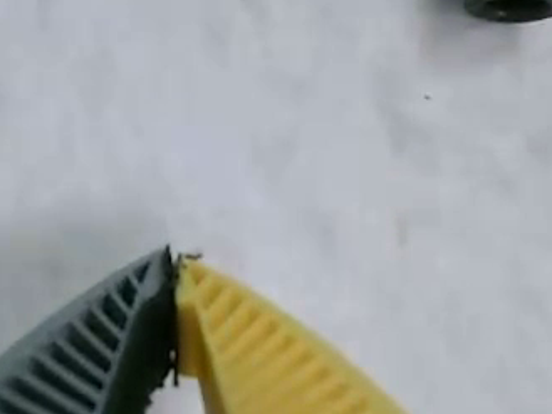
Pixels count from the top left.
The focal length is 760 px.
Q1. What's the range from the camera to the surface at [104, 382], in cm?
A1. 9.6 centimeters

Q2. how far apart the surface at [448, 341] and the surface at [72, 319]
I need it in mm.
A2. 70 millimeters

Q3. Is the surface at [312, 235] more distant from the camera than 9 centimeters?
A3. yes

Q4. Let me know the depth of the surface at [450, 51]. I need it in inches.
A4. 5.7 inches

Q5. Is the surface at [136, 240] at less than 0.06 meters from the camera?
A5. no

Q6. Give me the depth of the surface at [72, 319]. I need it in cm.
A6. 10.7 centimeters

